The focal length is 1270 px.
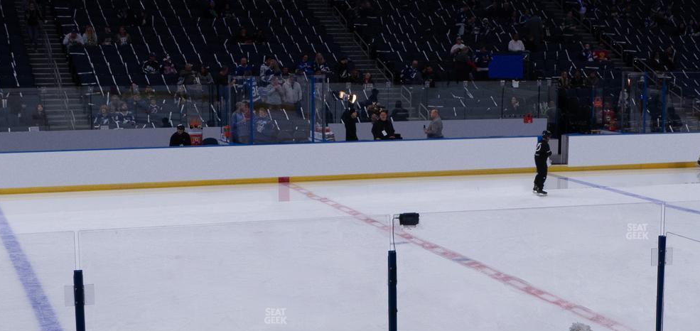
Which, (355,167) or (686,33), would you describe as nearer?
(355,167)

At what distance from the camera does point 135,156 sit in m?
22.8

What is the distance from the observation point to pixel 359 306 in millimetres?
8771

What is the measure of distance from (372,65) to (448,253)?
18.0 m

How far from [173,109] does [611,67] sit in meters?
13.6

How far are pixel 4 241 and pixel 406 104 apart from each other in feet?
52.9

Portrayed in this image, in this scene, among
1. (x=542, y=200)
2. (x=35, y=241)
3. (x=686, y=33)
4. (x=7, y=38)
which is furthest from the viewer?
(x=686, y=33)

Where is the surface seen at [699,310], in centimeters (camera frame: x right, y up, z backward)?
(249, -103, -884)

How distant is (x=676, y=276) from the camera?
902 centimetres

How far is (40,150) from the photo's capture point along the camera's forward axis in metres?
22.6

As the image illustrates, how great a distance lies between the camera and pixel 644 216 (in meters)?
17.4

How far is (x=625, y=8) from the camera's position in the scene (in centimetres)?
3754

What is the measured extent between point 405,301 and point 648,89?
17.6 meters

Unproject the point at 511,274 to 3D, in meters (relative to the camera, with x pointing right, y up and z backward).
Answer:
(1.80, -1.21, -14.01)

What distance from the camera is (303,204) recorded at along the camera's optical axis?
2084 centimetres

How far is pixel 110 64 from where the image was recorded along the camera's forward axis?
29144 millimetres

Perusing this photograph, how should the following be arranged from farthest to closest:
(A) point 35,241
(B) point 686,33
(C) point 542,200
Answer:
(B) point 686,33 > (C) point 542,200 > (A) point 35,241

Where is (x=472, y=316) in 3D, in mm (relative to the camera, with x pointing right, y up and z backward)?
(1152, -1422, -11854)

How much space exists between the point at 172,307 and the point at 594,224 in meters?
6.53

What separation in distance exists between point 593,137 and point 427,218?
550 inches

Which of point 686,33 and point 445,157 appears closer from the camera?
point 445,157

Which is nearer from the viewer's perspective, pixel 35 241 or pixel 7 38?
pixel 35 241

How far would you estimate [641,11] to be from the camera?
37.5 metres
